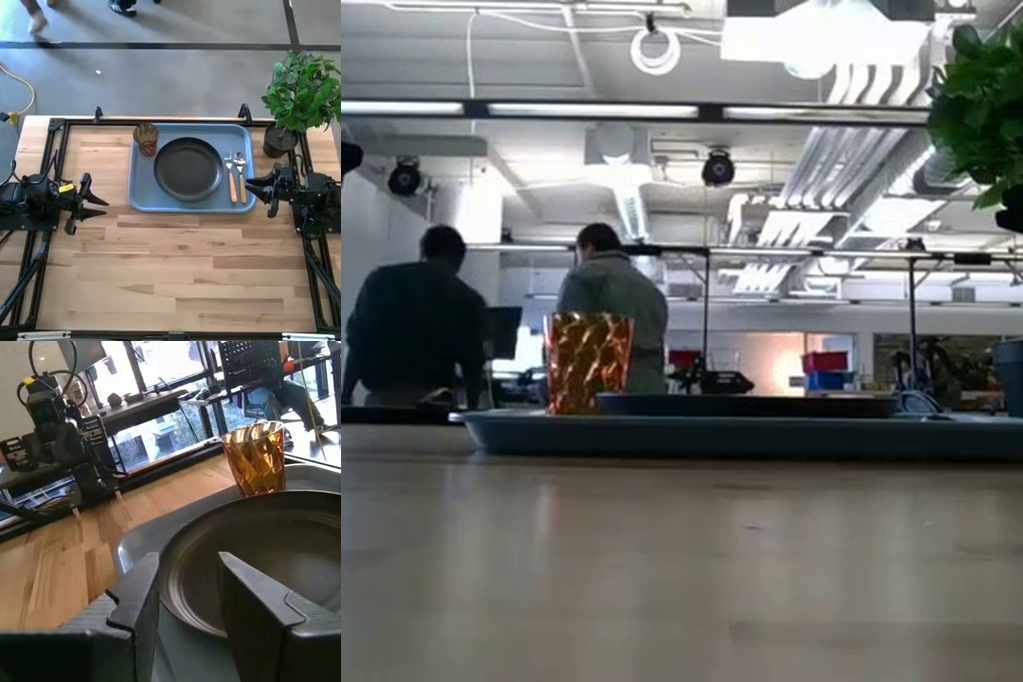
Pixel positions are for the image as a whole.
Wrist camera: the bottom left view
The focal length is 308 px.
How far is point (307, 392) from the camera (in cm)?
277.2
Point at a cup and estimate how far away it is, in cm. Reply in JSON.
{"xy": [256, 457], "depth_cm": 45.4}
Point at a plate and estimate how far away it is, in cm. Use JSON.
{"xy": [289, 564], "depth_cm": 33.4}
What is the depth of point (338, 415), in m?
2.977
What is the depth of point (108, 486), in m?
0.751
